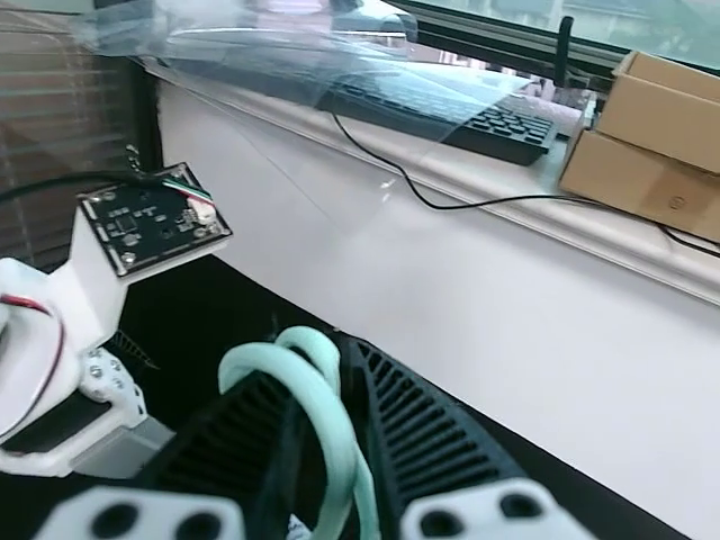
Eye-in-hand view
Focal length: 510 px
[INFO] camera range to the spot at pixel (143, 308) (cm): 61.0
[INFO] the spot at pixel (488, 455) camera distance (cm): 9.0
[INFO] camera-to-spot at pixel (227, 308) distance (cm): 63.5
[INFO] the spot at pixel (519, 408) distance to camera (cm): 51.8
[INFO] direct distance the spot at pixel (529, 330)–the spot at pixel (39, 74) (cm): 57.6
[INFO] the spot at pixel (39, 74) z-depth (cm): 54.9
